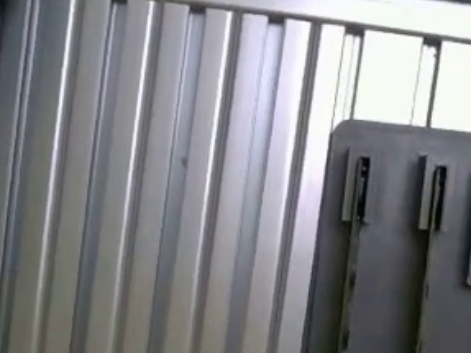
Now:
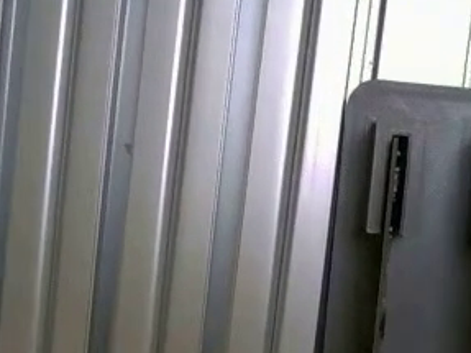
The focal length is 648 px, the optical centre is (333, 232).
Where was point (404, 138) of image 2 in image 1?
[367, 159]
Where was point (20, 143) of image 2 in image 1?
[112, 158]
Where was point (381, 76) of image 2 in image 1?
[355, 116]
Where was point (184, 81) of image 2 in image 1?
[223, 117]
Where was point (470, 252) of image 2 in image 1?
[411, 234]
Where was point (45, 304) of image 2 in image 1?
[125, 267]
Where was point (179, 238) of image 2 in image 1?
[217, 224]
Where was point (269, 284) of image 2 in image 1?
[278, 256]
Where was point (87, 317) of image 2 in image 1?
[154, 276]
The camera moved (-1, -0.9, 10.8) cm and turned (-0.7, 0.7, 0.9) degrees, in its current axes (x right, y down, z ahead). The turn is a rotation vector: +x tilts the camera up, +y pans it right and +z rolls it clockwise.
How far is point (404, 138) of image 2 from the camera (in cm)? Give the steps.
Match in image 1: (367, 159)
Lens distortion: small
With the camera's turn undone = (367, 159) rotated by (0.7, -0.7, -0.9) degrees = (358, 151)
Shift in x = 358 - 404 = -46 px
Pixels from centre = 358 - 333 = 25 px
Depth = (focal length * move right - pixels from centre * move ahead) / shift = (648 * (-1) - 25 * 10.8) / (-46) = (-648 - 270) / (-46) = -918 / (-46) = 20.0 cm
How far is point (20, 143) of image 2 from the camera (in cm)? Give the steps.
Match in image 1: (112, 158)
Lens distortion: small
With the camera's turn undone = (112, 158) rotated by (0.7, -0.7, -0.9) degrees = (102, 153)
Shift in x = 102 - 20 = 82 px
Pixels from centre = 102 - 333 = -231 px
Depth = (focal length * move right - pixels from centre * move ahead) / shift = (648 * (-1) - (-231) * 10.8) / 82 = (-648 - (-2494.8)) / 82 = 1846.8 / 82 = 22.5 cm
